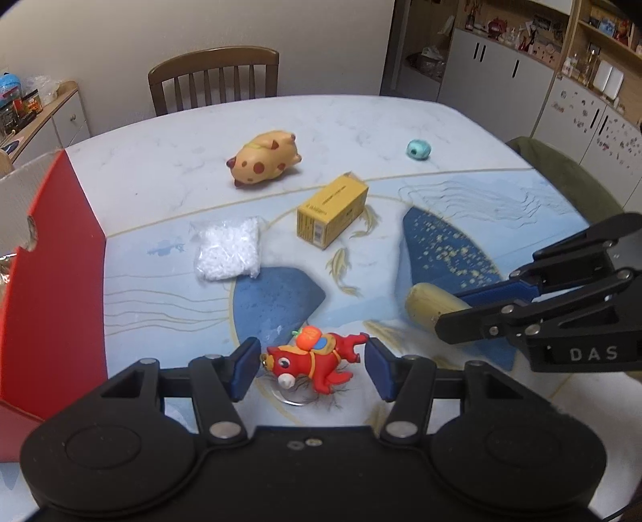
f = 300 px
What depth would a depth sensor at the camera report for the table seen at column 160, row 169, in centimetres?
31.9

Depth estimate for point column 149, row 401, please. Answer in centimetres.
6.7

Range to point column 303, row 21, in centimetres?
82.4

How far off is point column 280, row 236 from whoever took this picture, in centimetres?
25.9

Let me check the distance from the table seen at column 160, row 169 to the red toy seen at column 315, row 361. Answer in centimetres.
30.9

Is the red toy seen at column 315, row 361 more than 20 centimetres from where the picture was taken? True or false?
false

which is nearer, point column 305, row 56 or point column 346, row 162
point column 346, row 162

